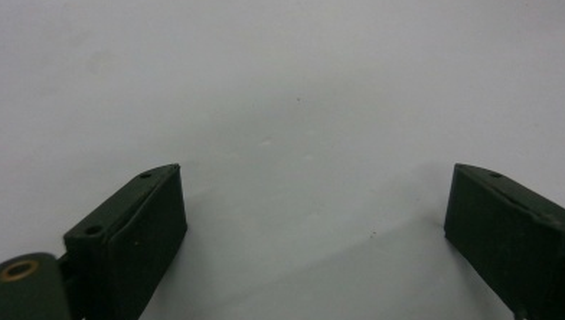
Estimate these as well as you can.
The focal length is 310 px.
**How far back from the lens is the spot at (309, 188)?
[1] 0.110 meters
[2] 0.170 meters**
[1] 0.110 meters

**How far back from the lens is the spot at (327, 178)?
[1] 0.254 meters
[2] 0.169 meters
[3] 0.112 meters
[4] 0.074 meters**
[3] 0.112 meters

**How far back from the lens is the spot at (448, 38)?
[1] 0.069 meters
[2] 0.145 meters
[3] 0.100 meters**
[2] 0.145 meters

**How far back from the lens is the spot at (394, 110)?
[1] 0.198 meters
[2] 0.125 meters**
[2] 0.125 meters

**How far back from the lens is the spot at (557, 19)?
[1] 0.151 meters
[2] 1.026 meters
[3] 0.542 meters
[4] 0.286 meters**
[1] 0.151 meters

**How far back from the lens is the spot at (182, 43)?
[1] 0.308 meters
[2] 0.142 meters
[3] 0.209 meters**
[2] 0.142 meters

